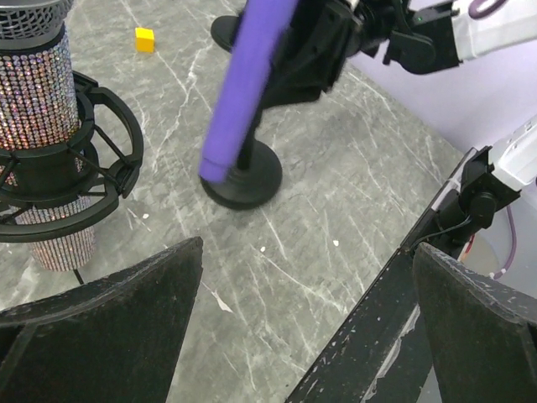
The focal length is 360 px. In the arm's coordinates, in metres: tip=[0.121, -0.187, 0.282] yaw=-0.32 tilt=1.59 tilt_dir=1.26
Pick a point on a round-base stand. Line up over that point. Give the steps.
Round-base stand: at (250, 186)
Where the gripper would land: (203, 393)
Error right in the image ≈ 0.004 m
Error up in the image ≈ 0.242 m
Image right, in the arm's axes = (cos(yaw), sin(yaw)) = (cos(-0.32), sin(-0.32)) = (0.949, -0.315)
Image up, in the arm's axes = (-sin(yaw), cos(yaw)) = (0.315, 0.949)
Move = error right · image right + error up · image up = 0.004 · (0.949, -0.315) + 0.242 · (0.315, 0.949) = (0.080, 0.228) m
Goal = tip + move = (0.121, -0.187) + (0.080, 0.228) = (0.201, 0.041) m
Distance to move = √(0.080² + 0.228²) = 0.242 m
Lined up to begin with (within 0.02 m)? 0.242 ≥ 0.02, so no
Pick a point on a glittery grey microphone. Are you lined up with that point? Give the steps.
Glittery grey microphone: at (23, 105)
Where the gripper would land: (203, 393)
Error right in the image ≈ -0.119 m
Error up in the image ≈ 0.034 m
Image right, in the arm's axes = (cos(yaw), sin(yaw)) = (cos(-0.32), sin(-0.32)) = (0.949, -0.315)
Image up, in the arm's axes = (-sin(yaw), cos(yaw)) = (0.315, 0.949)
Move = error right · image right + error up · image up = -0.119 · (0.949, -0.315) + 0.034 · (0.315, 0.949) = (-0.102, 0.070) m
Goal = tip + move = (0.121, -0.187) + (-0.102, 0.070) = (0.019, -0.117) m
Distance to move = √((-0.102)² + 0.070²) = 0.124 m
Lined up (within 0.02 m)? 0.124 ≥ 0.02, so no
